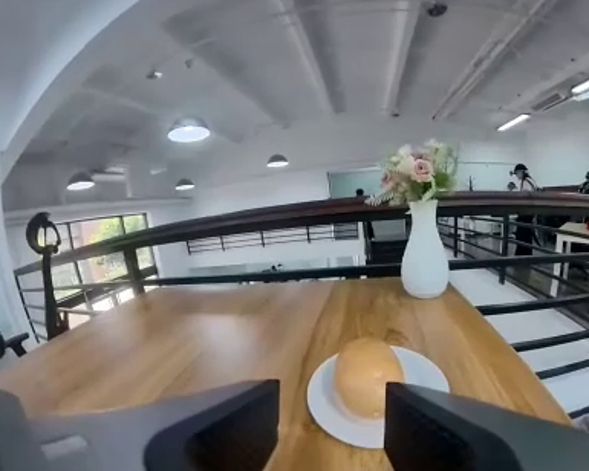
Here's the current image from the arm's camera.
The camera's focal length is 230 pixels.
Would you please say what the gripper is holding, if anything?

It doesn't appear to be holding anything

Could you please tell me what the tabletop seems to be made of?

Wood

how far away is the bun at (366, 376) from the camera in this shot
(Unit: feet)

Around 0.6 ft

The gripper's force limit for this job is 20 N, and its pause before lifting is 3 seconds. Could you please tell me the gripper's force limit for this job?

20 N

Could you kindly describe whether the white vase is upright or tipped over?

The white vase is standing upright.

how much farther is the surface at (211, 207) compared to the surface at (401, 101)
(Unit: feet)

Around 5.8 ft

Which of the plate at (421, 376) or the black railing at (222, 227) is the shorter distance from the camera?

The plate

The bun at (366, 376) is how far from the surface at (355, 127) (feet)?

Around 20.2 ft

